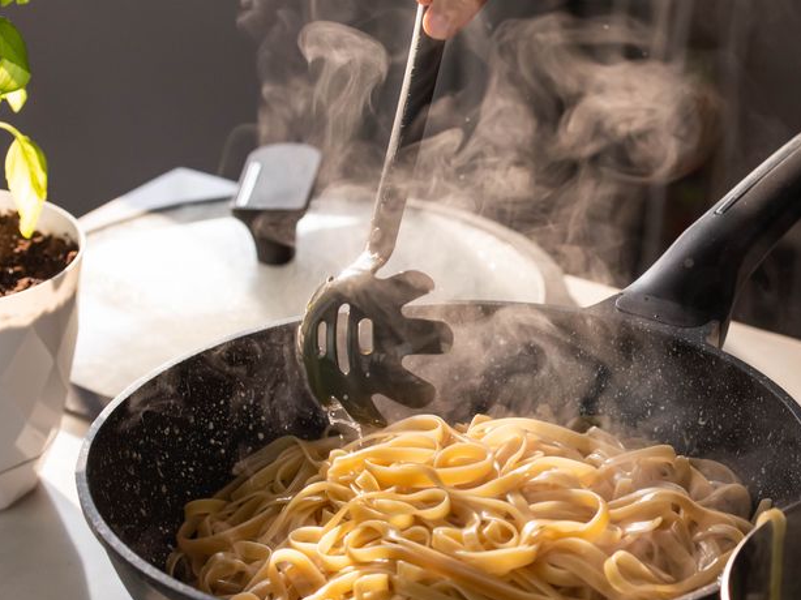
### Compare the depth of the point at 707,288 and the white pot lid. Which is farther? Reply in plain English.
Looks like the white pot lid.

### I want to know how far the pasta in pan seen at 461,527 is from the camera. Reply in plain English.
Its depth is about 0.860 m.

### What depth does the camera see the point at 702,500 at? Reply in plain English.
0.873 m, roughly.

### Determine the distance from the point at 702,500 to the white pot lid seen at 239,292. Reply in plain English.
Approximately 0.292 m.

